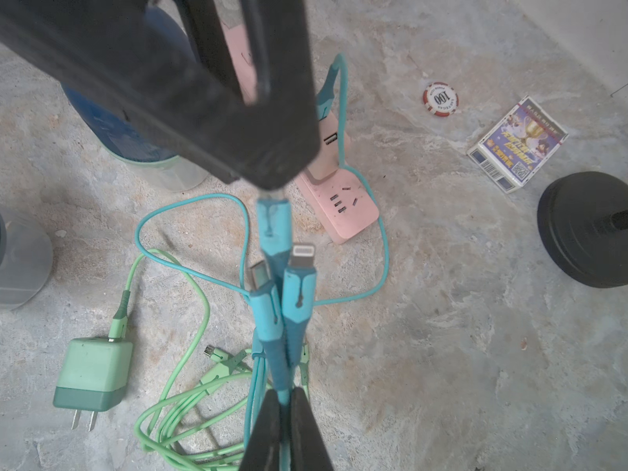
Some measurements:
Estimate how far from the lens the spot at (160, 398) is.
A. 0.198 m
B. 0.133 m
A
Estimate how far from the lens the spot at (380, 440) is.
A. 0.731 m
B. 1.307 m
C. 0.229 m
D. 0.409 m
C
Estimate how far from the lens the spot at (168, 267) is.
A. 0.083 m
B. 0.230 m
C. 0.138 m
B
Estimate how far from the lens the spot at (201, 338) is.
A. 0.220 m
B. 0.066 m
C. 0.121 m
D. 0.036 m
A
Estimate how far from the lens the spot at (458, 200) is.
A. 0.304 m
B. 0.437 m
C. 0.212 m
A
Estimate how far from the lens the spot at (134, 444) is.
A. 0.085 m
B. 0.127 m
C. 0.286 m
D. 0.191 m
D
